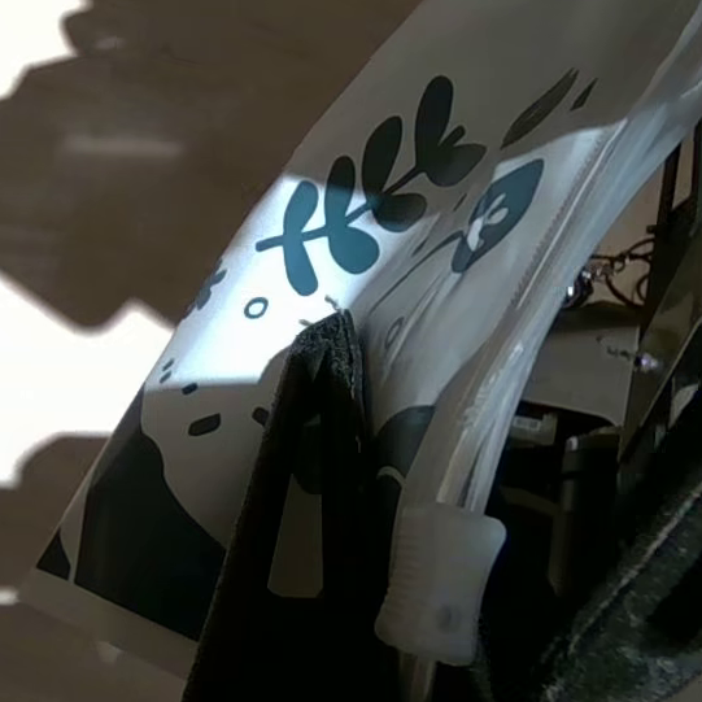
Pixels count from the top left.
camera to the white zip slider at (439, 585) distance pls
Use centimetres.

7

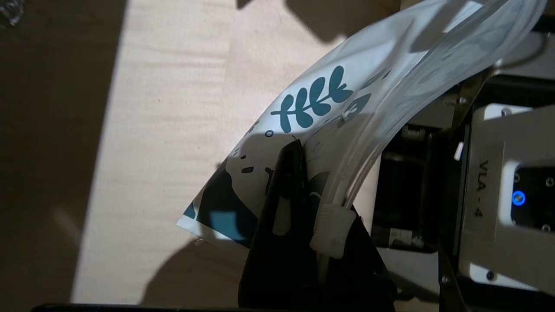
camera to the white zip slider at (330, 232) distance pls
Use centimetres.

7

